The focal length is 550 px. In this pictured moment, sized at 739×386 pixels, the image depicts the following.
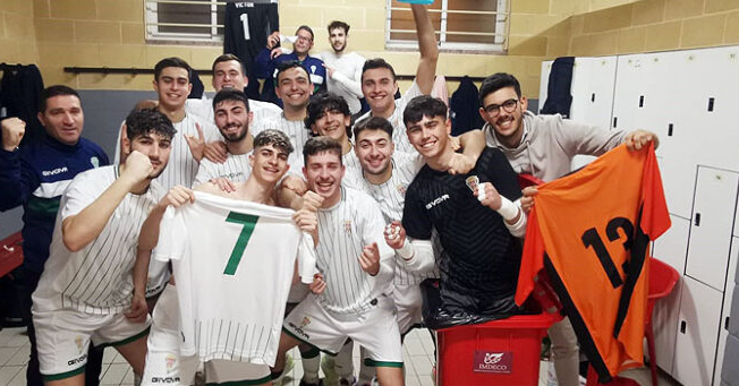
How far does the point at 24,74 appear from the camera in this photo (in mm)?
4872

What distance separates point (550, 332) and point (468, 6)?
449 cm

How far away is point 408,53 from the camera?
19.1ft

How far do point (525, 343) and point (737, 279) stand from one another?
1485 mm

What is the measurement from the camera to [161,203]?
2.29 meters

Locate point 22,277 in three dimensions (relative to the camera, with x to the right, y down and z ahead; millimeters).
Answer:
(-1850, 452, 2884)

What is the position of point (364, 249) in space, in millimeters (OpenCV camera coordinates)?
(-24, 251, 2444)

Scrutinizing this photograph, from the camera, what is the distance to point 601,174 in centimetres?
241

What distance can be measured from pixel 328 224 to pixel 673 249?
2321mm

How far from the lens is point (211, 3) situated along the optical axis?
5613 mm

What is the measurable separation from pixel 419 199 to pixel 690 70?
2.14 metres

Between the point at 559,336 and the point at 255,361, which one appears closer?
the point at 255,361

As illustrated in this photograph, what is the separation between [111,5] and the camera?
550 centimetres

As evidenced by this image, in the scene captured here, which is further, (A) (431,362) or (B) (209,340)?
(A) (431,362)

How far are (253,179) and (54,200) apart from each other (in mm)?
1082

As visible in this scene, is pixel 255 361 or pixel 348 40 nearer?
pixel 255 361

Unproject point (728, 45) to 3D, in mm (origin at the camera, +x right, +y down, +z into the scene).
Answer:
(2033, -837, 3182)

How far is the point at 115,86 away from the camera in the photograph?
561 cm

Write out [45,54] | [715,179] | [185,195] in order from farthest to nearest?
[45,54], [715,179], [185,195]

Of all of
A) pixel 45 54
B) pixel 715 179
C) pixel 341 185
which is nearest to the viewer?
pixel 341 185

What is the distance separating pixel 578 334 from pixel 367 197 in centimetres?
112

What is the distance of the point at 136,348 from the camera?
2665 millimetres

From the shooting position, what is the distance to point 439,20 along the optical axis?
6.21 metres
